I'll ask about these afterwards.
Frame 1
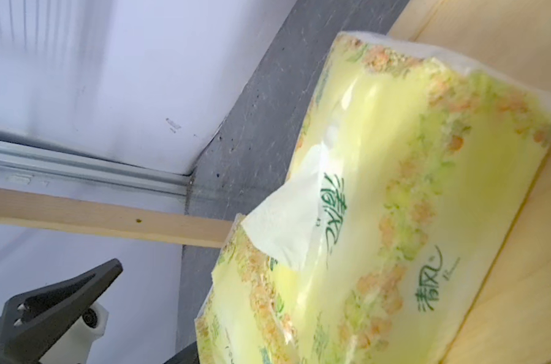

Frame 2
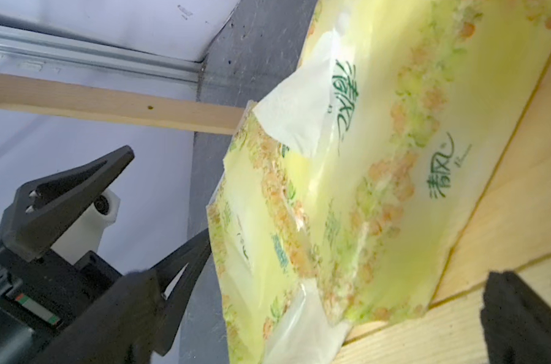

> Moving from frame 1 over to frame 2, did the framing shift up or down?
down
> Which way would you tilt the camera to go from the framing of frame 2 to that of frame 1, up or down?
up
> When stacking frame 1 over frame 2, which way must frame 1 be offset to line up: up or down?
up
